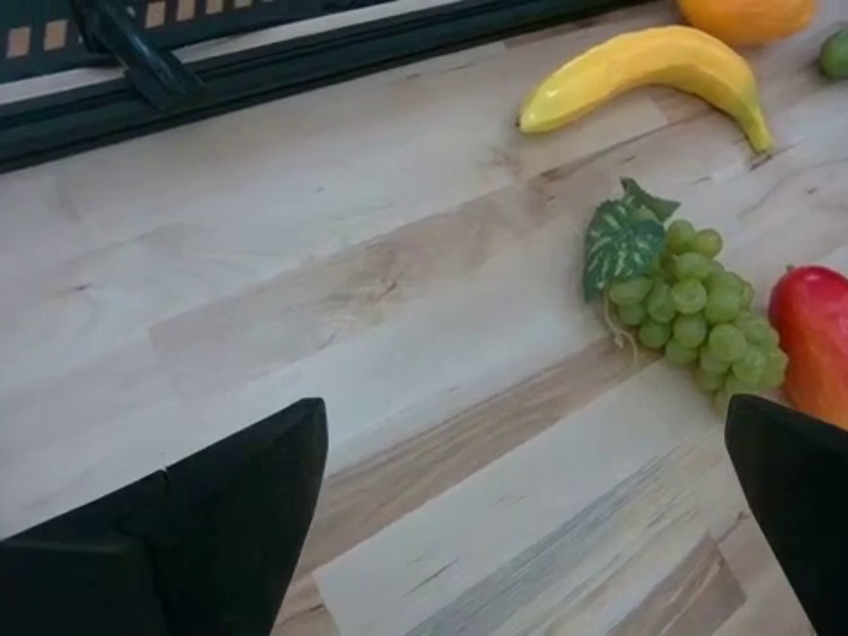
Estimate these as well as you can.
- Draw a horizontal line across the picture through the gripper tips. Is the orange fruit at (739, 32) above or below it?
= above
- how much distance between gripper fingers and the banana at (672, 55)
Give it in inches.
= 13.7
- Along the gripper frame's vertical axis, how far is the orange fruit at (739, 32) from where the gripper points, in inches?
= 4.5 up
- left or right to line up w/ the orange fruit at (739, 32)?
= right
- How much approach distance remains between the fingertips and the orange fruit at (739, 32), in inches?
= 14.3
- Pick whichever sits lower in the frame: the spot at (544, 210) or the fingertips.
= the fingertips
